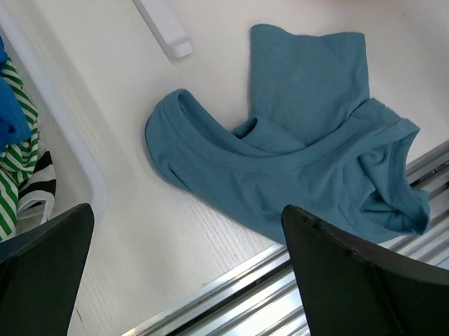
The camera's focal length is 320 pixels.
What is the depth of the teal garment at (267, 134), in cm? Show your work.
Physical size ≈ 32.7 cm
Edge pixels: (145, 135), (417, 133)
Size in the image = sqrt((417 - 145)^2 + (135 - 133)^2) = 272 px
Distance = focal length * physical size / size in the image = 320 * 32.7 / 272 = 38.5 cm
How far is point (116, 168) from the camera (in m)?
0.384
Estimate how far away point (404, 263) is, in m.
0.080
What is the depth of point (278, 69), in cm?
42.1
